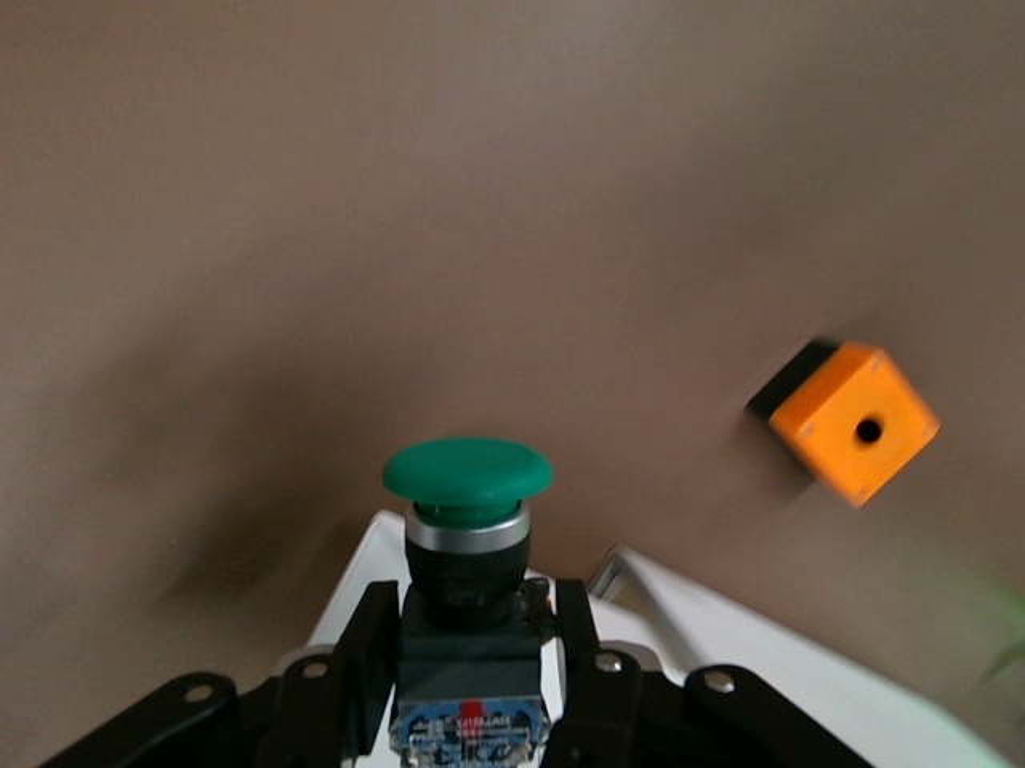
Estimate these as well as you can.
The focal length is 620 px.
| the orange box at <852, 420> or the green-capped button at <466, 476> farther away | the orange box |
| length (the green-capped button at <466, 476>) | 0.036 m |
